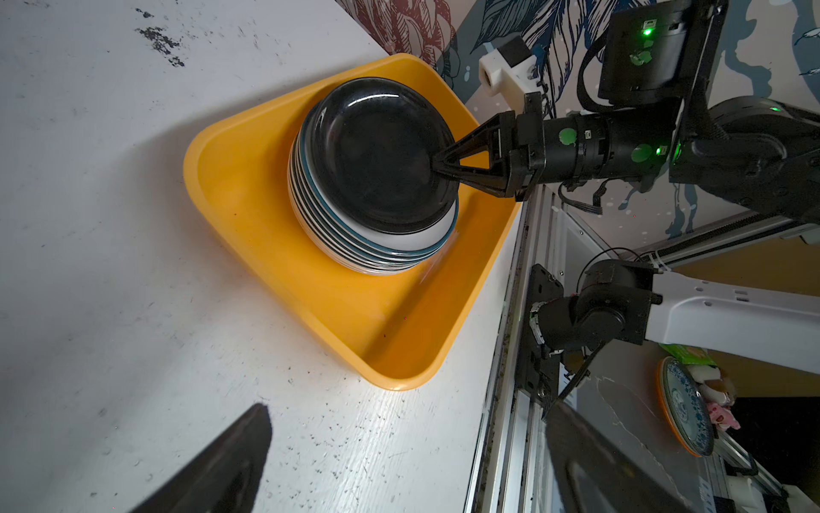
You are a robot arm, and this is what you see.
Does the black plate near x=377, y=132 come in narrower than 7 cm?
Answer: nope
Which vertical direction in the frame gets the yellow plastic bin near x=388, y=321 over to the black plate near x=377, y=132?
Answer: up
